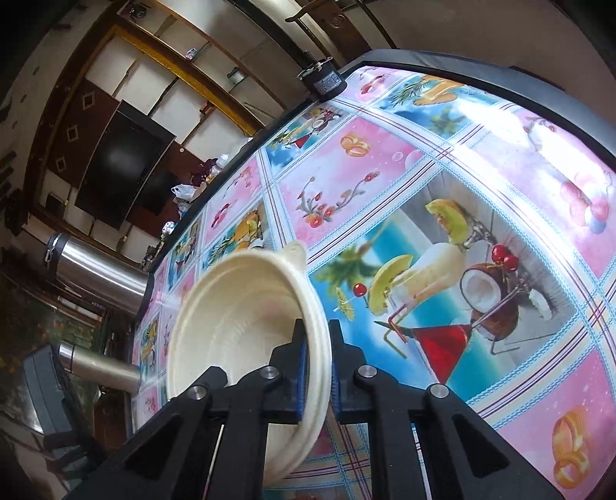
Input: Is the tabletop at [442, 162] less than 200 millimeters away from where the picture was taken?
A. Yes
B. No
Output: A
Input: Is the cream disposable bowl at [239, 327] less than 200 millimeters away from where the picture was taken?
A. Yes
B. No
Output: A
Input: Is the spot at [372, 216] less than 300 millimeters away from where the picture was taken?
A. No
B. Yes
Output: B
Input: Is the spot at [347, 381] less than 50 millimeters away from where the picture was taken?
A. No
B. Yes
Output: A
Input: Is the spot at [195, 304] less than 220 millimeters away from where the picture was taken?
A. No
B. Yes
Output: B
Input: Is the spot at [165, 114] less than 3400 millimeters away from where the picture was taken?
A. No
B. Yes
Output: B
